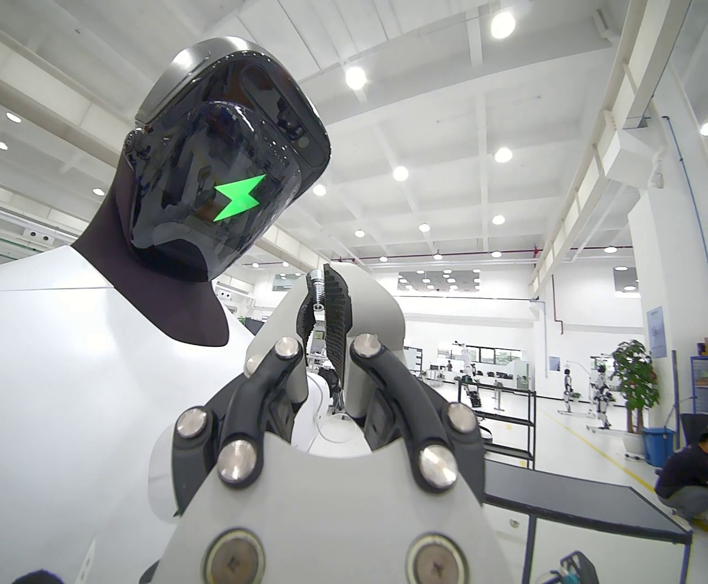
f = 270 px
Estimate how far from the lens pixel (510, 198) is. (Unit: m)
5.01 metres.
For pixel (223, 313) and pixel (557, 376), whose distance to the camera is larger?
Pixel (557, 376).
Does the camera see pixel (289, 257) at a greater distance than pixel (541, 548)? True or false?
True.
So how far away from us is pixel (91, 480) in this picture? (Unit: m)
0.13 metres.
